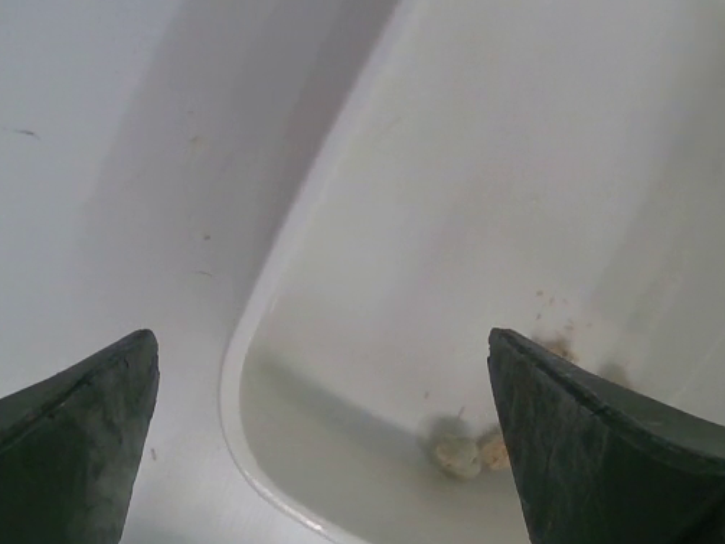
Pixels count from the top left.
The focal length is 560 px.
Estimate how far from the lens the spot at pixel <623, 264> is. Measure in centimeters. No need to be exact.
Maybe 43 cm.
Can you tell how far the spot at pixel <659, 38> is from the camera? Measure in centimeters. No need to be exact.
Maybe 41 cm.
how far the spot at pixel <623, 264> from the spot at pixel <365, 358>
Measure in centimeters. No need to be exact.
About 21 cm, straight-line.
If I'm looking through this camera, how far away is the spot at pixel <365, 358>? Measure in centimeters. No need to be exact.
Roughly 37 cm from the viewpoint.
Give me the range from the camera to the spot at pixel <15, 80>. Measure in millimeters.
Roughly 288 mm from the viewpoint.
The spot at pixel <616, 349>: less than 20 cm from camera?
No.
